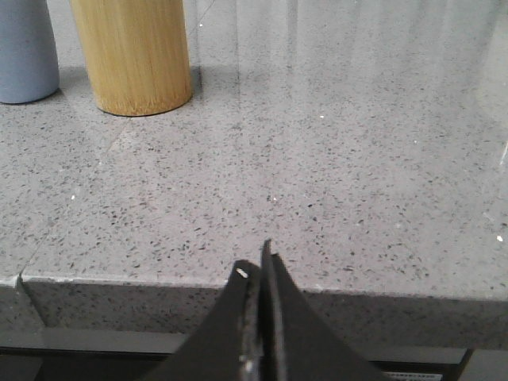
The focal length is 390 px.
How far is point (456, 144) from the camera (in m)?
0.262
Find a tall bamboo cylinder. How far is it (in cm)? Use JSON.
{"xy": [132, 39], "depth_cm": 27.4}
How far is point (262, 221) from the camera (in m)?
0.204
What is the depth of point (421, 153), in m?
0.254
